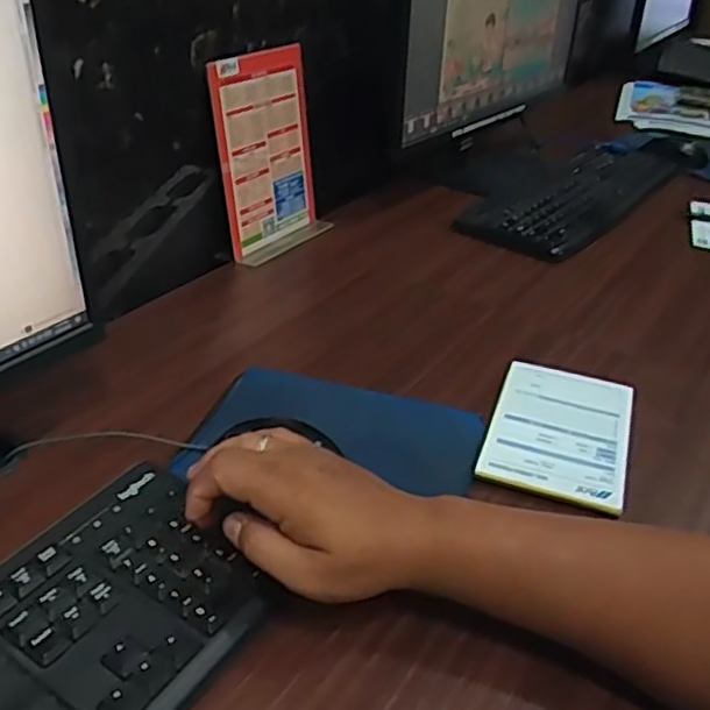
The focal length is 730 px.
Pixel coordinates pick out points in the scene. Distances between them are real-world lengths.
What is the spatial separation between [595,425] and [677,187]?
62.7 centimetres

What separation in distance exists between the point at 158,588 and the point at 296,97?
613 mm

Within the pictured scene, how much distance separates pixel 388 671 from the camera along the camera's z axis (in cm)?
41.0

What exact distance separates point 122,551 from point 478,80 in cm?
81.0

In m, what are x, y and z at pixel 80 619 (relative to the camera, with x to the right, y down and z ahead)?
(-0.152, 0.147, 0.407)

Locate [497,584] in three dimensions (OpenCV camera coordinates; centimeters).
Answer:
(7.8, 12.5, 39.9)

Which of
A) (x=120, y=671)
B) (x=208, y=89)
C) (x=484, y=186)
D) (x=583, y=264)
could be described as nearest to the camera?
(x=120, y=671)

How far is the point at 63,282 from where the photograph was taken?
513 mm

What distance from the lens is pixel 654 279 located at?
84.1 cm

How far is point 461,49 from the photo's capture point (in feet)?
3.117

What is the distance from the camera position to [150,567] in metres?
0.439

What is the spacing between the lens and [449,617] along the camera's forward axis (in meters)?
0.440

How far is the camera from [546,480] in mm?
539

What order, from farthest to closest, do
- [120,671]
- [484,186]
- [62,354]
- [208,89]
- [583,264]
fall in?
[484,186] → [583,264] → [208,89] → [62,354] → [120,671]

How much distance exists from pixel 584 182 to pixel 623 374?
0.448m

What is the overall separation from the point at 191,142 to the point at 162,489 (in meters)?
0.409

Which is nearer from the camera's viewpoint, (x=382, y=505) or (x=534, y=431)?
(x=382, y=505)

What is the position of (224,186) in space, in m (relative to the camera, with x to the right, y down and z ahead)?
(-0.144, -0.185, 0.806)

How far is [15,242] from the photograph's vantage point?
47.3cm

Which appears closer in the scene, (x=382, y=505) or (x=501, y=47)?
(x=382, y=505)

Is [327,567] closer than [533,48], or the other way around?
[327,567]

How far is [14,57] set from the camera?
43.2 cm

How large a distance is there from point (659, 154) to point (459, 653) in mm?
1017
